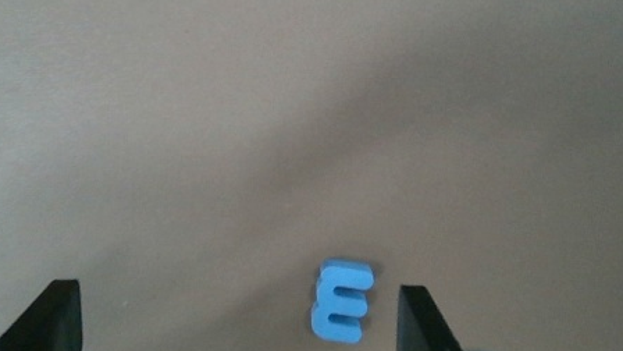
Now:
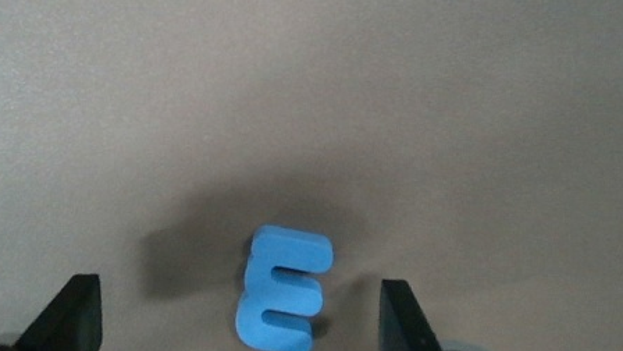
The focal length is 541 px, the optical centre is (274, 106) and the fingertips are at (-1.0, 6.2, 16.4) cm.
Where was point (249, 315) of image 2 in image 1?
[320, 318]
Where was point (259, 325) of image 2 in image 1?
[326, 324]
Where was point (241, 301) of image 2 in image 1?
[314, 309]
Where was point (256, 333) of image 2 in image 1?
[325, 329]
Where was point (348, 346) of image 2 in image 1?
[386, 335]
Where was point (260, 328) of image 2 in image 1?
[327, 325]
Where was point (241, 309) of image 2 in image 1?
[314, 314]
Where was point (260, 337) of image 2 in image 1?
[327, 332]
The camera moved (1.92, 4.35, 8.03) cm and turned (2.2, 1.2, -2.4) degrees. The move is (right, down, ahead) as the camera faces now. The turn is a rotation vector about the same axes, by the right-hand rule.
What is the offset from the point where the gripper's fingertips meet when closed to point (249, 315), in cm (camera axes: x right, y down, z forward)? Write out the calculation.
In image 1: (320, 318)
Lens distortion: small
Corrected for the turn = (320, 318) rotated by (-2.2, -1.2, 2.4) degrees = (300, 344)
Shift in x = 300 - 249 = 51 px
Pixels from centre = 300 - 274 = 26 px
Depth = (focal length * move right - pixels from centre * move ahead) / shift = (541 * 1.92 - 26 * 8.03) / 51 = (1038.72 - 208.78) / 51 = 829.94 / 51 = 16.3 cm
Right of the camera = (x - centre x) * depth / focal length = (249 - 274) * 16.3 / 541 = -0.8 cm
Down from the camera = (y - centre y) * depth / focal length = (315 - 106) * 16.3 / 541 = 6.3 cm
From the fingertips = (right, down, depth) - fingertips = (-0.8, 6.3, 16.3) - (-1.0, 6.2, 16.4) = (0.2, 0.1, -0.1) cm
Is that point where the fingertips would close? yes
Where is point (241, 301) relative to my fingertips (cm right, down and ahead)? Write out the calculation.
In image 1: (314, 309)
Lens distortion: small
Corrected for the turn = (314, 309) rotated by (-2.2, -1.2, 2.4) degrees = (294, 334)
Shift in x = 294 - 241 = 53 px
Pixels from centre = 294 - 274 = 20 px
Depth = (focal length * move right - pixels from centre * move ahead) / shift = (541 * 1.92 - 20 * 8.03) / 53 = (1038.72 - 160.6) / 53 = 878.12 / 53 = 16.6 cm
Right of the camera = (x - centre x) * depth / focal length = (241 - 274) * 16.6 / 541 = -1.0 cm
Down from the camera = (y - centre y) * depth / focal length = (301 - 106) * 16.6 / 541 = 6.0 cm
From the fingertips = (right, down, depth) - fingertips = (-1.0, 6.0, 16.6) - (-1.0, 6.2, 16.4) = (0.0, -0.2, 0.2) cm
Is that point where the fingertips would close? yes
